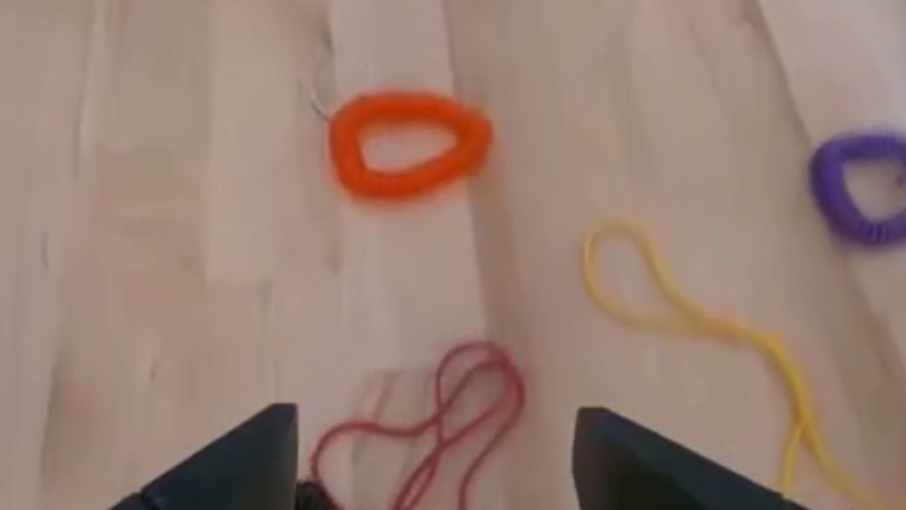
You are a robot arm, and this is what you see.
> pick one, left or right: which side of the orange coil at (408, 143) is the purple coil at (882, 188) on in the picture?
(A) left (B) right
(B)
> Assess: does a 7 centimeters forward motion of the gripper take the fingertips past the purple coil at (882, 188)?
(A) No (B) Yes
(A)
> Quick check: if the gripper pushes 10 centimeters straight ahead, do the fingertips stop short of the orange coil at (408, 143)?
(A) Yes (B) No
(A)
